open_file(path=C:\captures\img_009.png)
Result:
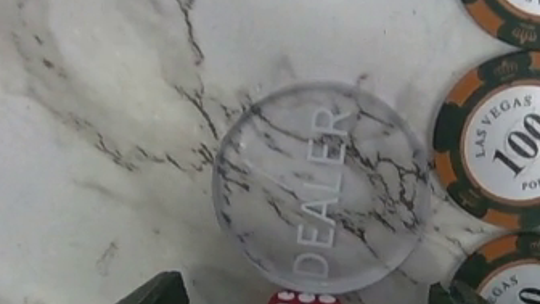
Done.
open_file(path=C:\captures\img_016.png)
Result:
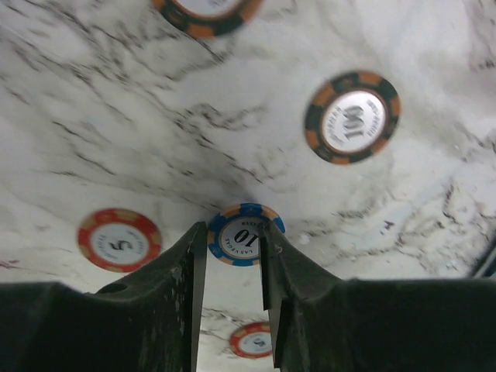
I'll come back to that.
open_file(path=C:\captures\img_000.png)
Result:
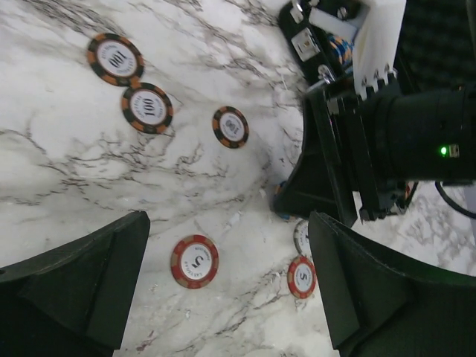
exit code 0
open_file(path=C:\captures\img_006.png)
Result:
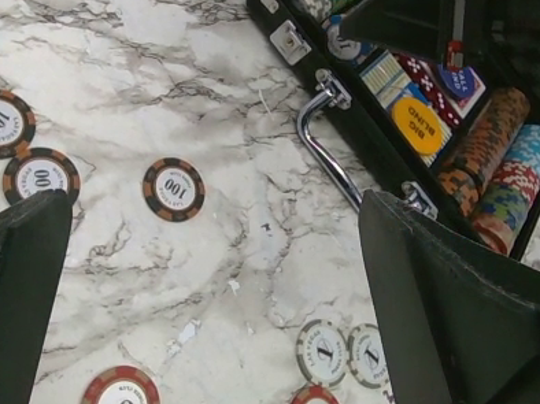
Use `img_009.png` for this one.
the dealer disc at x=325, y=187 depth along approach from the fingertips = 0.02 m
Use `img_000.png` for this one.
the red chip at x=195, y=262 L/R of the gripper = Left
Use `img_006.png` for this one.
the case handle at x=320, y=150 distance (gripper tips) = 0.25 m
